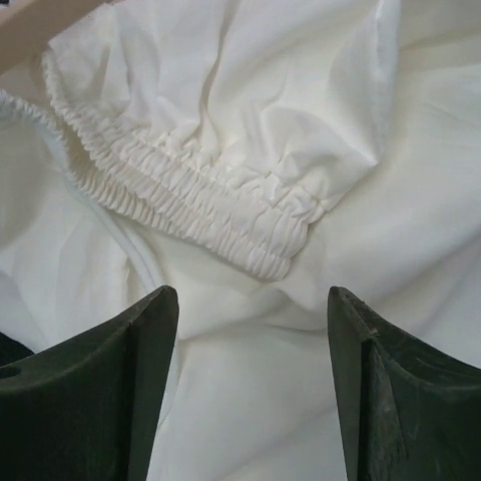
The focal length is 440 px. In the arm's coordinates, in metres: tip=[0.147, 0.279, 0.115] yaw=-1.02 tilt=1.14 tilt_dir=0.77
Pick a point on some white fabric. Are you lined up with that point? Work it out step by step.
White fabric: at (214, 112)
Where the gripper would land if lowered straight down: (299, 305)
Offset right in the image ≈ -0.037 m
Offset up in the image ≈ 0.093 m
Image right, in the arm's axes = (cos(yaw), sin(yaw)) = (cos(-1.02), sin(-1.02)) = (0.523, -0.852)
Image up, in the arm's axes = (-sin(yaw), cos(yaw)) = (0.852, 0.523)
Move = offset right × image right + offset up × image up = -0.037 × (0.523, -0.852) + 0.093 × (0.852, 0.523) = (0.060, 0.080) m
Goal = tip + move = (0.147, 0.279) + (0.060, 0.080) = (0.207, 0.359) m
Distance to move = √(0.060² + 0.080²) = 0.100 m
Lined up (within 0.02 m)? 0.100 ≥ 0.02, so no
